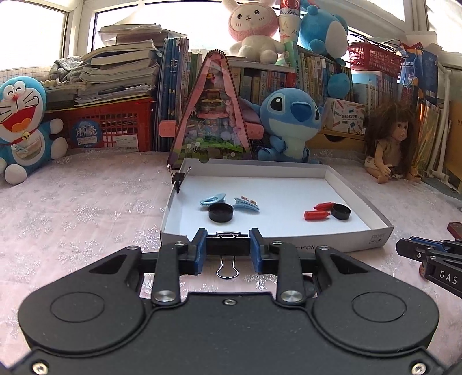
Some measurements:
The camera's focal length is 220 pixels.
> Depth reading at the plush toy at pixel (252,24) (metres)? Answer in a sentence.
I'd estimate 0.506 m.
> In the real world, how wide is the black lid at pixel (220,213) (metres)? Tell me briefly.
Roughly 0.033 m.
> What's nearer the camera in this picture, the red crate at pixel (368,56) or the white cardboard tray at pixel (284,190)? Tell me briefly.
The white cardboard tray, by the look of it.
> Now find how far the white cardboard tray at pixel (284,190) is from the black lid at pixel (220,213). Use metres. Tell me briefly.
0.148 m
